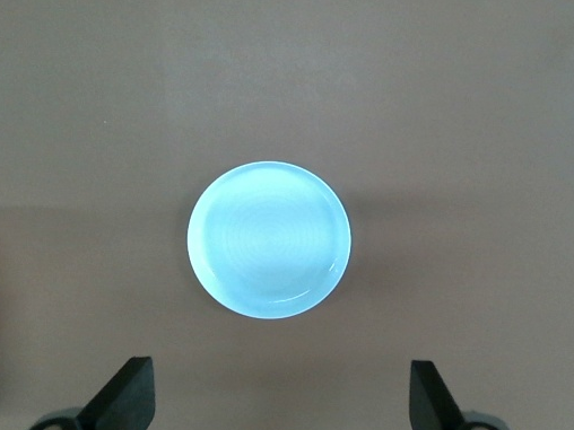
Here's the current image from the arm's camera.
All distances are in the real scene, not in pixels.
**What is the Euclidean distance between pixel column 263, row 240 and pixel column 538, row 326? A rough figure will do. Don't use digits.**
three hundred sixty-eight millimetres

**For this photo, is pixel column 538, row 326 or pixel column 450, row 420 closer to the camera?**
pixel column 450, row 420

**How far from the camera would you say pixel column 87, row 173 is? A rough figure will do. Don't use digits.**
five hundred two millimetres

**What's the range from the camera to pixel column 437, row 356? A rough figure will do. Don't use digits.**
five hundred forty-six millimetres

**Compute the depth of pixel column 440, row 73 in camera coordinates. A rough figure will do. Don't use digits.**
four hundred eighty-one millimetres

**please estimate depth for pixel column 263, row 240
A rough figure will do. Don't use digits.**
five hundred thirteen millimetres

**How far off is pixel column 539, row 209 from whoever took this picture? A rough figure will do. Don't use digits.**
five hundred eleven millimetres

